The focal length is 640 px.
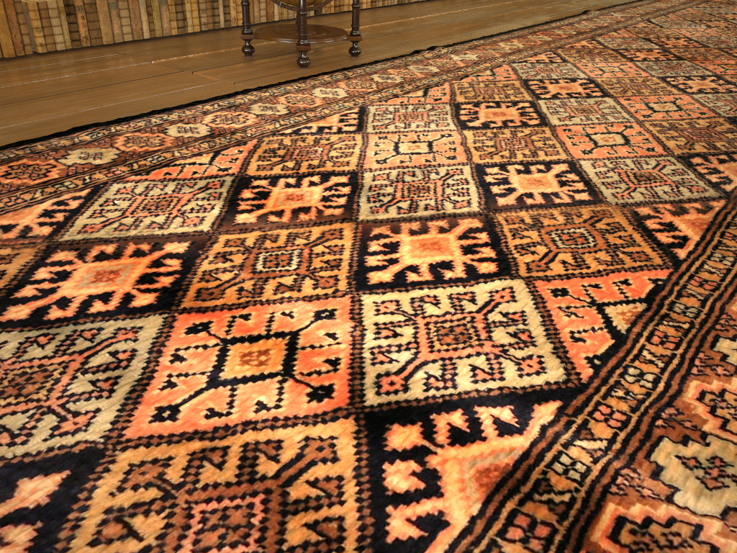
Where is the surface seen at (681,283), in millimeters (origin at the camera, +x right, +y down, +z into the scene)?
(1343, -25, 2741)

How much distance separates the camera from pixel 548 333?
7.81 ft

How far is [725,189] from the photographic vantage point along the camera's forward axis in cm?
371

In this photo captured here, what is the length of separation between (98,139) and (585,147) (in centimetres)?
319

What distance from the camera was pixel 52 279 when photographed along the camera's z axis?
8.50 ft

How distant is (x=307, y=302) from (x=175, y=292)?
0.53 meters

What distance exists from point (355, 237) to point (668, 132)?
2923mm

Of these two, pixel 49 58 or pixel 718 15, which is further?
pixel 718 15

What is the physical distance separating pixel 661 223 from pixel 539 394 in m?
1.67

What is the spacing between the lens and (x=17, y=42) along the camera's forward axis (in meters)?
5.99

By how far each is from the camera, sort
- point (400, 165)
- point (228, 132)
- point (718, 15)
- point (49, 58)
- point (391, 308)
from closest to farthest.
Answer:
point (391, 308), point (400, 165), point (228, 132), point (49, 58), point (718, 15)

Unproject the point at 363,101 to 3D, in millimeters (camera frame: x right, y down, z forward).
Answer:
(-37, -1504, 5103)

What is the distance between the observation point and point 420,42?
756 cm

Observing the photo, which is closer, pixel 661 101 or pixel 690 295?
pixel 690 295

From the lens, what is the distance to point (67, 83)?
17.6 feet

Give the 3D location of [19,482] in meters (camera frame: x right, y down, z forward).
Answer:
(-0.93, 0.51, 1.69)

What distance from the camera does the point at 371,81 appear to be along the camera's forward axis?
5.70m

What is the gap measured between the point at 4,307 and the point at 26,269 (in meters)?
0.29

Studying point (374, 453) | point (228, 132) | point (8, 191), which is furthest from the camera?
point (228, 132)

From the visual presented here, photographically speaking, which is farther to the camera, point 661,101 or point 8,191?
point 661,101

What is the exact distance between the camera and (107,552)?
1.52m

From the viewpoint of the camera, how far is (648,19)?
31.6 ft

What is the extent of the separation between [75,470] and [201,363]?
531 mm
